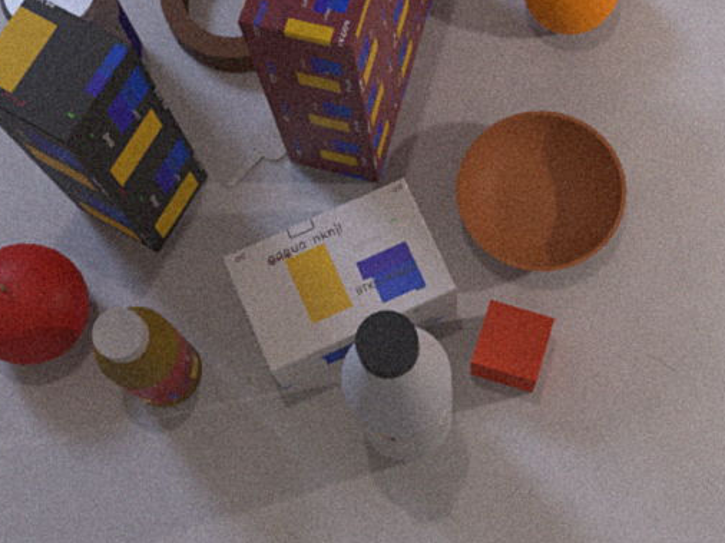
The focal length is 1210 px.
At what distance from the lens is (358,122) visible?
730 mm

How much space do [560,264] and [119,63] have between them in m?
0.311

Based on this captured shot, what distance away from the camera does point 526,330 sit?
0.754 m

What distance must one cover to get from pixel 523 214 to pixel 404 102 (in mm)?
117

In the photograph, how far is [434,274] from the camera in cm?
74.5

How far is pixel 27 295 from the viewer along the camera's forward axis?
75.4cm

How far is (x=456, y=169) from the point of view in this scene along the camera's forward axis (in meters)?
0.831

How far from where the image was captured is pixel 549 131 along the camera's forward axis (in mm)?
815

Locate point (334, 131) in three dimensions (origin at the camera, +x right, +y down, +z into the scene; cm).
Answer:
(-1.7, -8.8, 75.6)

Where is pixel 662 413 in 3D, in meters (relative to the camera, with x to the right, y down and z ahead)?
(0.194, 0.092, 0.776)

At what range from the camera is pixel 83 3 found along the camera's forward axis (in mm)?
748

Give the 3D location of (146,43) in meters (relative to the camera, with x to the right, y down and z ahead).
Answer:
(-0.155, -0.164, 0.874)

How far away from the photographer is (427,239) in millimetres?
751

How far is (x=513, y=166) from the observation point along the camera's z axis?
0.823 metres
